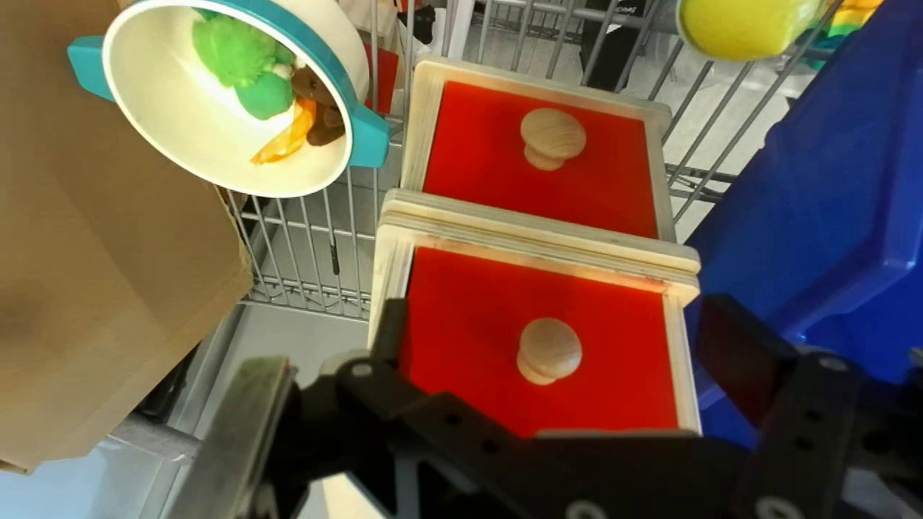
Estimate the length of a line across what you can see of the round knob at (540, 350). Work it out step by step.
Actual span ≈ 2.4 cm
Opposite edges: (518, 346), (582, 359)
Span in the image = √((582 - 518)² + (359 - 346)²) = 65 px
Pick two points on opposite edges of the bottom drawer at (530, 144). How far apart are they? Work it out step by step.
Actual span ≈ 13.6 cm
Opposite edges: (408, 120), (665, 172)
Span in the image = √((665 - 408)² + (172 - 120)²) = 262 px
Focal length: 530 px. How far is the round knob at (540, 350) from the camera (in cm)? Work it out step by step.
Depth = focal length · actual span / span in the image = 530 · 2.4 / 65 = 19.6 cm
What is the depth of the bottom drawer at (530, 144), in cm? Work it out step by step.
Depth = focal length · actual span / span in the image = 530 · 13.6 / 262 = 27.5 cm
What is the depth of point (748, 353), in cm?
13.3
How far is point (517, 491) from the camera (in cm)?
7.3
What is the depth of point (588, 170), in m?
0.27
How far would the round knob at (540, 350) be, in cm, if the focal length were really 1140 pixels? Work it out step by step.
Depth = focal length · actual span / span in the image = 1140 · 2.4 / 65 = 42.1 cm
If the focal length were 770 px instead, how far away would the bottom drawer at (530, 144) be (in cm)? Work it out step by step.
Depth = focal length · actual span / span in the image = 770 · 13.6 / 262 = 40.0 cm
